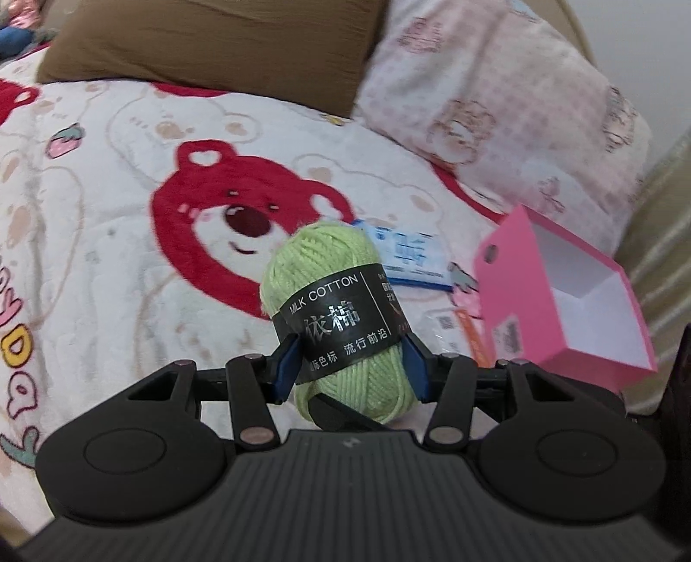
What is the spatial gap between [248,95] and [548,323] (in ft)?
1.698

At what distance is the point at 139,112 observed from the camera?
0.355 m

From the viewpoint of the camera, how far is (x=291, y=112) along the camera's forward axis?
463 mm

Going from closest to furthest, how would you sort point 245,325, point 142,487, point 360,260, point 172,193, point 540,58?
point 142,487, point 360,260, point 245,325, point 172,193, point 540,58

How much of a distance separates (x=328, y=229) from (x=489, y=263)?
0.304 meters

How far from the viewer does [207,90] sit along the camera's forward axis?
430mm

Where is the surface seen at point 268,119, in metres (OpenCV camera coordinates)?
(-0.121, -0.220, 0.436)

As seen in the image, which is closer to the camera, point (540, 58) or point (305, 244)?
point (305, 244)

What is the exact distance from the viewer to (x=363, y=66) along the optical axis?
477mm

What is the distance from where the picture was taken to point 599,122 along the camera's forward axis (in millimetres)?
434

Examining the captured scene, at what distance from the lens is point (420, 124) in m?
0.498

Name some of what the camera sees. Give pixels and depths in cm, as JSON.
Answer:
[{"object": "yarn", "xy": [333, 277], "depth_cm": 14.2}, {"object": "bear blanket", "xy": [108, 242], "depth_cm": 23.7}]

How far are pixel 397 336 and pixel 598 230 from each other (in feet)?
2.038

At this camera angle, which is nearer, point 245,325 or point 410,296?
point 245,325

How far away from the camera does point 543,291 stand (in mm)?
281

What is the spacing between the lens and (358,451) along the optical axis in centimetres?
5.7

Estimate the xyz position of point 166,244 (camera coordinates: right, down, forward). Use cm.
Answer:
(-16.9, -2.1, 26.4)

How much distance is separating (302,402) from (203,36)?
532 millimetres
